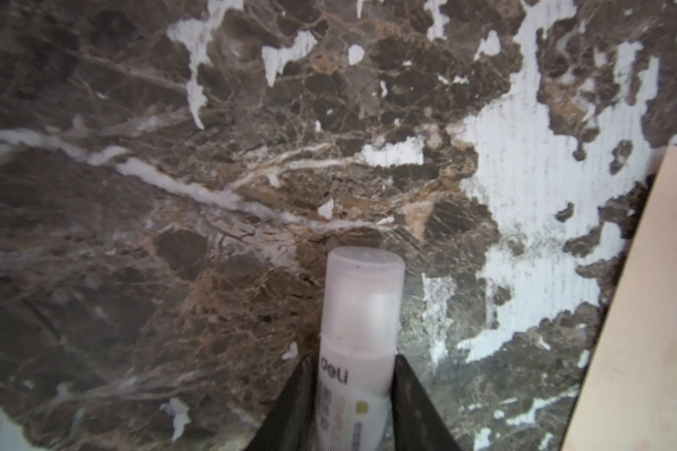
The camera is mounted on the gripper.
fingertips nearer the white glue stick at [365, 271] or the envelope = The white glue stick.
